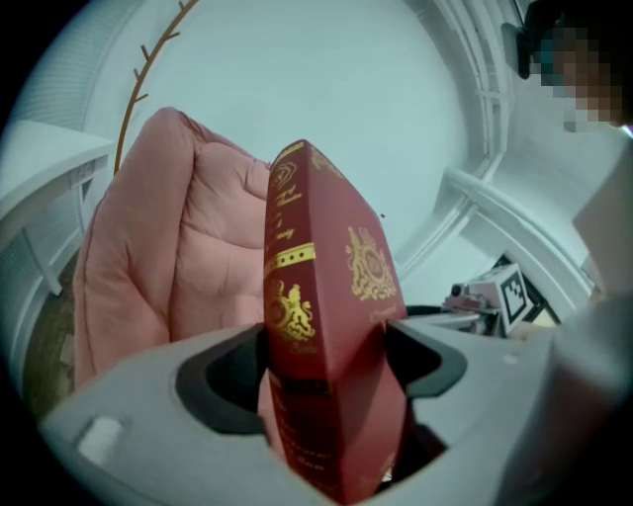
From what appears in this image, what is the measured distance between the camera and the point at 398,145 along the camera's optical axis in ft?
3.334

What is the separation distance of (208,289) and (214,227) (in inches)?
5.76

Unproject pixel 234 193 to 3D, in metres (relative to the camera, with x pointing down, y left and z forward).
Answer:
(-0.128, 0.188, 0.286)

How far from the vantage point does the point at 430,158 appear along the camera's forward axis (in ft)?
3.984

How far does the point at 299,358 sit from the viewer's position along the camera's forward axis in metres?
0.062

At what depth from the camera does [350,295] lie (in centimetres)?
8.4

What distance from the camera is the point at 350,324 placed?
75mm

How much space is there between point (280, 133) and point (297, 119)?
0.133 metres

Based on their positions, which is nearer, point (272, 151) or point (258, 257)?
point (258, 257)

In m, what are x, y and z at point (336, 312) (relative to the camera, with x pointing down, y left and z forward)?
(0.031, -0.008, 0.071)

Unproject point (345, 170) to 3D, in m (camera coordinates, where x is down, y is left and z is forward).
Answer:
(-0.615, -0.185, 1.031)

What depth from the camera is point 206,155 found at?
0.748 ft

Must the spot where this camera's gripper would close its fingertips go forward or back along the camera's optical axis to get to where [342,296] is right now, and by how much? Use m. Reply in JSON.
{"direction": "back", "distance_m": 0.031}

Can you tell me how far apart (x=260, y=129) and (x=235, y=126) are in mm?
138

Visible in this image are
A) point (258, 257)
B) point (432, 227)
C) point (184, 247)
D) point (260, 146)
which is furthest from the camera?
point (432, 227)

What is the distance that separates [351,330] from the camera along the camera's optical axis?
0.074 m

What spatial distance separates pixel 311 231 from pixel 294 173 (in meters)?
0.051

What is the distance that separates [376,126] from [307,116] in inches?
20.63

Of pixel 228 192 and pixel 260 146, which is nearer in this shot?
pixel 228 192

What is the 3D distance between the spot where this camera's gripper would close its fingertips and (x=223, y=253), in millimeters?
337

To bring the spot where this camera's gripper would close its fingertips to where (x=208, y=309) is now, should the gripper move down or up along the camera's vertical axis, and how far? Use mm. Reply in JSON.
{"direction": "down", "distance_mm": 89}

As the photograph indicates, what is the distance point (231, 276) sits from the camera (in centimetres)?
35.0

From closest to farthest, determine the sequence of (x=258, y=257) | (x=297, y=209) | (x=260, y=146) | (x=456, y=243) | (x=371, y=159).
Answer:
(x=297, y=209)
(x=258, y=257)
(x=260, y=146)
(x=371, y=159)
(x=456, y=243)

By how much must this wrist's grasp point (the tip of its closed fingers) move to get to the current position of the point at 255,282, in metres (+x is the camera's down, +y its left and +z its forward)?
(0.033, 0.194, 0.289)

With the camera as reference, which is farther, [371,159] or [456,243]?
[456,243]

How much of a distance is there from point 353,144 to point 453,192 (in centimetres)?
185.7

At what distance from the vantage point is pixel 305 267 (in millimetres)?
74
